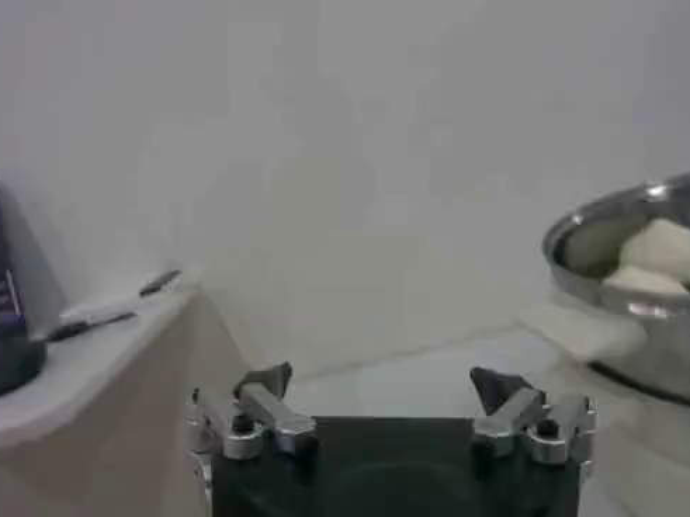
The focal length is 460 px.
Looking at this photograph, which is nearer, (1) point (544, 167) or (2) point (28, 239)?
(1) point (544, 167)

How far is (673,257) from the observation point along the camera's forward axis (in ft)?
1.30

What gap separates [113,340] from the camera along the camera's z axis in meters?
0.57

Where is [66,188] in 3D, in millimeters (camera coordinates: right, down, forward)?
(-423, -106, 716)

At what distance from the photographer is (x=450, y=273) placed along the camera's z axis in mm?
701

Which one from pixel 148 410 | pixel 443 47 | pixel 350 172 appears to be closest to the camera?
pixel 443 47

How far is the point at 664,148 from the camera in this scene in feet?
2.02

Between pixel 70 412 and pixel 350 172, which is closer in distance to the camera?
pixel 70 412

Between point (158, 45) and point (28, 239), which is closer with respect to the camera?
point (158, 45)

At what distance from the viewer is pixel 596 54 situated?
58.8 cm

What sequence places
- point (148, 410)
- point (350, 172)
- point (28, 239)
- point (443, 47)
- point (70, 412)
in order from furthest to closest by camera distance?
point (148, 410) → point (28, 239) → point (350, 172) → point (443, 47) → point (70, 412)

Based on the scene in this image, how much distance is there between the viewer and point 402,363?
718mm

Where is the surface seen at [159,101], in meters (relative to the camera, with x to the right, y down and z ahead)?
(-0.263, -0.223, 0.666)

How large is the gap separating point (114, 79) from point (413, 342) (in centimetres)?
58.8

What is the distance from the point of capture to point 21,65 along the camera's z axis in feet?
2.19

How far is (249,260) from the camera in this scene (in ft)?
2.38

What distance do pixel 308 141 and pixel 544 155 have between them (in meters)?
0.33

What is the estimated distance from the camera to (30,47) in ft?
2.17

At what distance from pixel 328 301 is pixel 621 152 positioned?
473mm

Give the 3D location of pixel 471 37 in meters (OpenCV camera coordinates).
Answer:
(0.166, -0.289, 0.598)

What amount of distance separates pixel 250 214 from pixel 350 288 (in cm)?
19.0

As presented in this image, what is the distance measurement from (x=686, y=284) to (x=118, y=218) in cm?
73.0

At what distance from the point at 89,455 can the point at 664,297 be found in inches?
37.25
